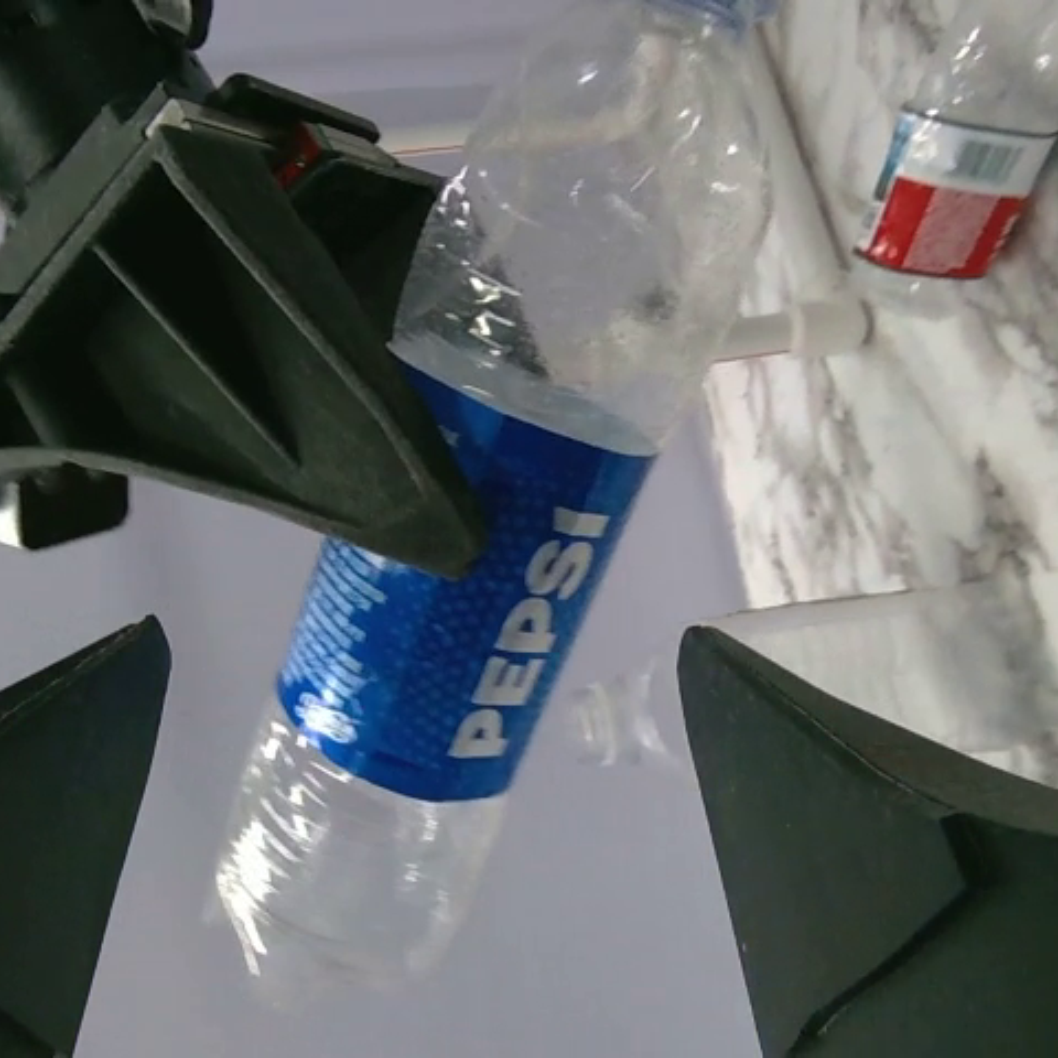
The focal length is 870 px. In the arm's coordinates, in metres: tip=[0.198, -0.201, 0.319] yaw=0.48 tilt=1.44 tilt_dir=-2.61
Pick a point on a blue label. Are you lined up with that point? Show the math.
Blue label: pixel (417, 677)
Going straight down, the gripper lands at: (455, 645)
Offset right in the image ≈ 0.001 m
Offset up in the image ≈ -0.009 m
Image right, in the arm's axes = (cos(yaw), sin(yaw)) = (cos(0.48), sin(0.48)) = (0.887, 0.462)
Image up, in the arm's axes = (-sin(yaw), cos(yaw)) = (-0.462, 0.887)
Move = offset right × image right + offset up × image up = 0.001 × (0.887, 0.462) + (-0.009) × (-0.462, 0.887) = (0.005, -0.008) m
Goal = tip + move = (0.198, -0.201) + (0.005, -0.008) = (0.203, -0.209) m
Length of the move = √(0.005² + (-0.008)²) = 0.009 m
Lined up (within 0.02 m)? 0.009 < 0.02, so yes
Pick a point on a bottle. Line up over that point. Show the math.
Bottle: pixel (1010, 71)
Going straight down, the gripper lands at: (455, 645)
Offset right in the image ≈ -0.261 m (as if seen from straight overhead; perspective puts the point's pixel right of the landing spot)
Offset up in the image ≈ -0.036 m (as if seen from straight overhead; perspective puts the point's pixel above the landing spot)
Image right, in the arm's axes = (cos(yaw), sin(yaw)) = (cos(0.48), sin(0.48)) = (0.887, 0.462)
Image up, in the arm's axes = (-sin(yaw), cos(yaw)) = (-0.462, 0.887)
Move = offset right × image right + offset up × image up = -0.261 × (0.887, 0.462) + (-0.036) × (-0.462, 0.887) = (-0.215, -0.153) m
Goal = tip + move = (0.198, -0.201) + (-0.215, -0.153) = (-0.017, -0.354) m
Length of the move = √((-0.215)² + (-0.153)²) = 0.264 m
Lined up already (within 0.02 m)? 0.264 ≥ 0.02, so no
